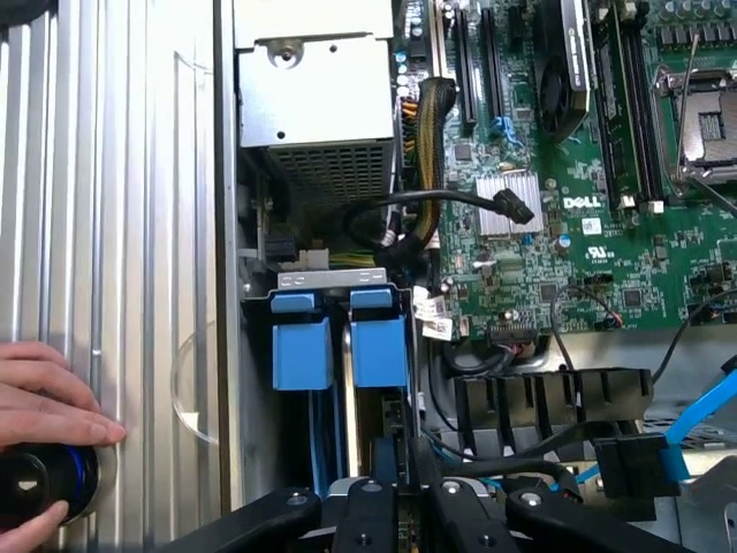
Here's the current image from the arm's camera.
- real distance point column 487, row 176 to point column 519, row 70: 9.0 cm
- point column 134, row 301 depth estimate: 35.2 cm
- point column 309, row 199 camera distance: 25.1 cm
